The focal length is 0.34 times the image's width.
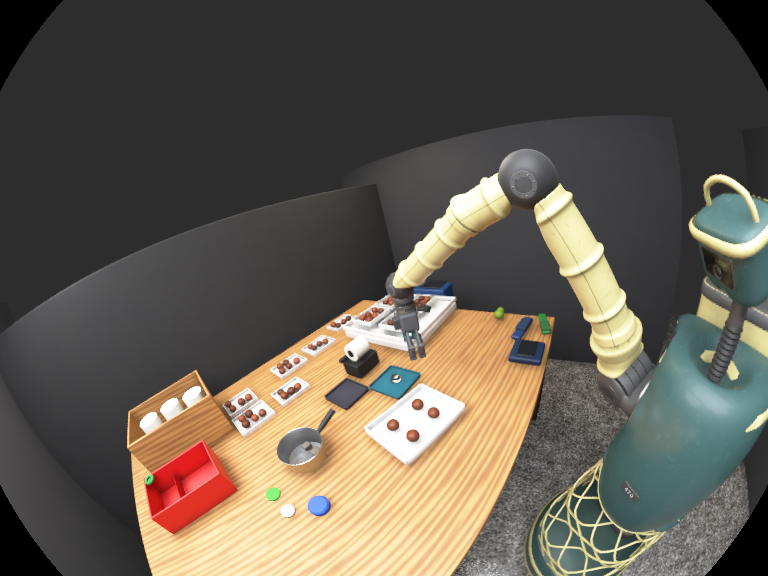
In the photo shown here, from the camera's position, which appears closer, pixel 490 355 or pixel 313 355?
pixel 490 355

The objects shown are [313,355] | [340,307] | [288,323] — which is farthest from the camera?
[340,307]

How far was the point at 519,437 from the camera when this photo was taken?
2.009 feet

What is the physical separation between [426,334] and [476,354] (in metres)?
0.277

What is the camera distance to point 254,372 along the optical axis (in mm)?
1301

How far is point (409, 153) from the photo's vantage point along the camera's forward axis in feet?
6.183

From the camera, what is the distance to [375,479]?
23.95 inches

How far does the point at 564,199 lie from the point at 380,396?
0.897m

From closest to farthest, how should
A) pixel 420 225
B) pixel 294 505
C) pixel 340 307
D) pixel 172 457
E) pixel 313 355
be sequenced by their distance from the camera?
pixel 294 505 → pixel 172 457 → pixel 313 355 → pixel 340 307 → pixel 420 225

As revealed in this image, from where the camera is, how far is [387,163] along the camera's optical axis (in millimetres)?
2046

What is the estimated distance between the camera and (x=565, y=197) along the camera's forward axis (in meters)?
0.348

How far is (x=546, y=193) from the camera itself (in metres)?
0.356

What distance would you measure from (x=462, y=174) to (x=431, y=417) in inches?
63.56

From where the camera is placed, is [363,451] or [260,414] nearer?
[363,451]

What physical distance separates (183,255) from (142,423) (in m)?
0.864

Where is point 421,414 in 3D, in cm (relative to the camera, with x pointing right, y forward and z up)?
(12.8, 81.3, -43.3)

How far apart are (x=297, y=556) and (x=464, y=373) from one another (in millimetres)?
867

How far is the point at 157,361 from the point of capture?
0.964 m

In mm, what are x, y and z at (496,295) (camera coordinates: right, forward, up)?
(890, 1927, -59)

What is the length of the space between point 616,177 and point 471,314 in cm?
129.8

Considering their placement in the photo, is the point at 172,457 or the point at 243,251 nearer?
the point at 172,457

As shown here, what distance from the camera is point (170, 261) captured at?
1029 mm

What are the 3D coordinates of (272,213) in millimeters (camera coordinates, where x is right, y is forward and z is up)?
(-701, 1488, 469)
